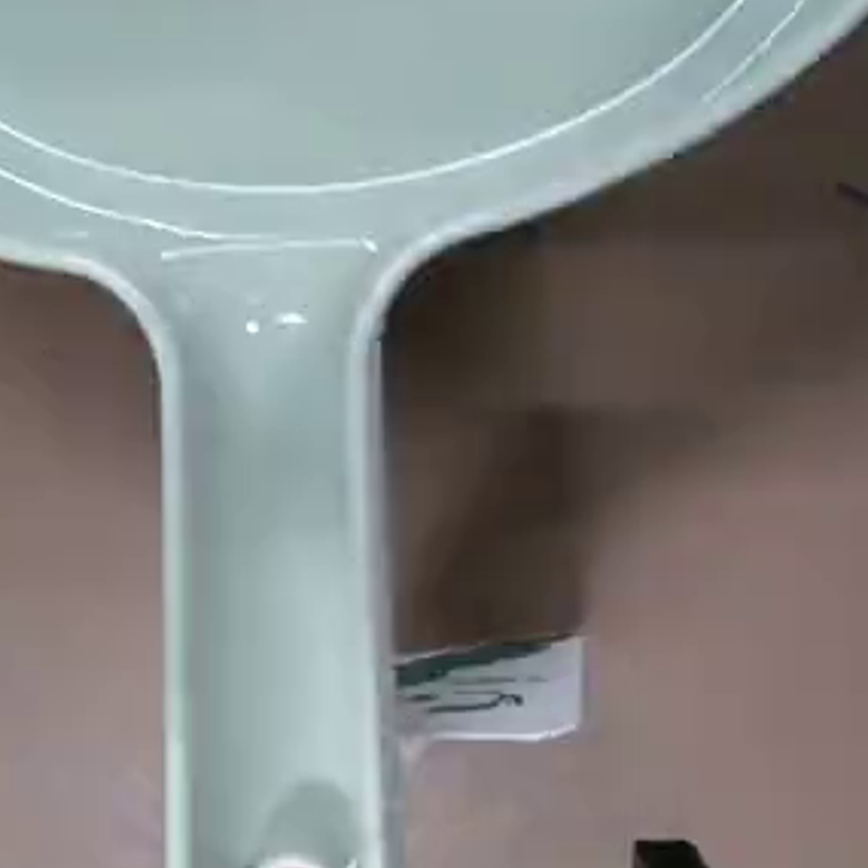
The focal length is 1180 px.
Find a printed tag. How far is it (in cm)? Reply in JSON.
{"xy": [488, 692], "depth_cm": 22.6}
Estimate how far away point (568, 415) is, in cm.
21.7
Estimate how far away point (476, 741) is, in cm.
22.9
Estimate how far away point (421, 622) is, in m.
0.23
